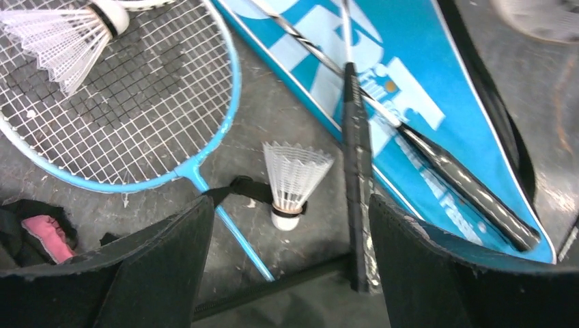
Question: Where in 3D space is the shuttlecock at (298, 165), relative to the camera? Use the camera axes x forward, y left, z up and give the answer in cm.
Answer: (23.8, -0.4, 0.0)

Question: Relative to the gripper's fingertips, what are the x, y and z of the black racket handle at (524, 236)? Camera axes x forward, y left, z up; units cm.
Answer: (15.8, -24.4, -5.6)

